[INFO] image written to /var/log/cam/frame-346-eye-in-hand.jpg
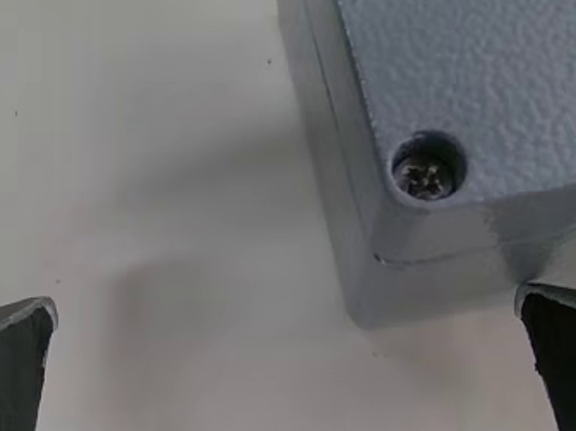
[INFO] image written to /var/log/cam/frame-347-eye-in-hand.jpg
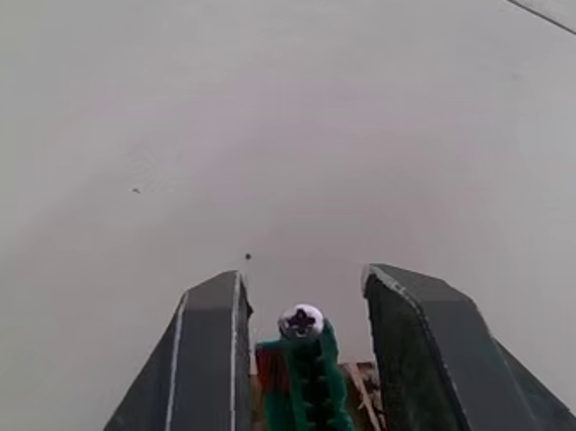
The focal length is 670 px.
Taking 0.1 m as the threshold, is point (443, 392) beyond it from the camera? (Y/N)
N.
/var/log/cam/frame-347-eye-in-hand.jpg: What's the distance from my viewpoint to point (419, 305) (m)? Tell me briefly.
The distance between the lens and point (419, 305) is 0.077 m.
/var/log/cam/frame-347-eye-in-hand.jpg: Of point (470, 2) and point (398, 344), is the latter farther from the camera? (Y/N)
N.
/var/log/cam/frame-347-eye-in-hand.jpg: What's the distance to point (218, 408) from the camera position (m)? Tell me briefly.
Measured from the camera, point (218, 408) is 0.063 m away.
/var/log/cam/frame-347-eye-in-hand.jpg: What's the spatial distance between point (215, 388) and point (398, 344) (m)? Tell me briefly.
The Euclidean distance from point (215, 388) to point (398, 344) measures 0.026 m.
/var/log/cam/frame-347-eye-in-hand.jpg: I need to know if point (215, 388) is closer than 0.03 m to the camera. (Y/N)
N.
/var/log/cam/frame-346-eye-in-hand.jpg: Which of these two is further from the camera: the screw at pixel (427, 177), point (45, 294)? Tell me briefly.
Depth comparison of the screw at pixel (427, 177) and point (45, 294): the farther is point (45, 294).
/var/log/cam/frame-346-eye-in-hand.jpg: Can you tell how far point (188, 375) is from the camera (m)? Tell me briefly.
Seen from the camera, point (188, 375) lies at a depth of 0.131 m.
